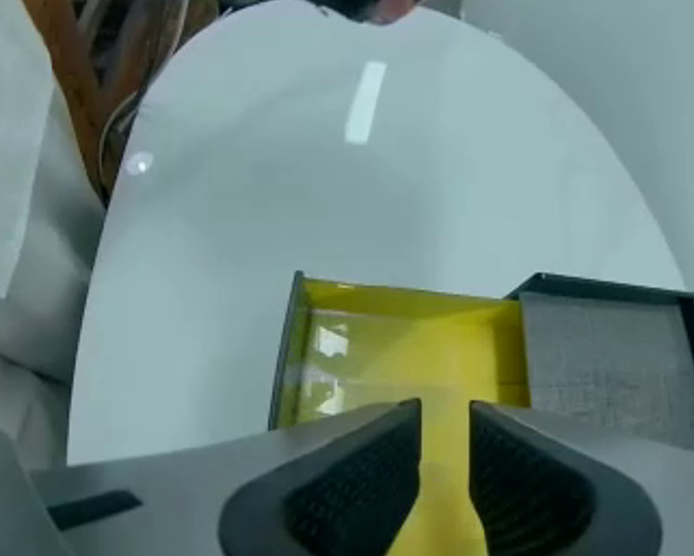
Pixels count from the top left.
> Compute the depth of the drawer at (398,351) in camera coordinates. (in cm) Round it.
21 cm
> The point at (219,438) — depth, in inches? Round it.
7 in
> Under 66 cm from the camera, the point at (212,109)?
yes
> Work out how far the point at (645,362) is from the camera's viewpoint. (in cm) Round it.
15 cm
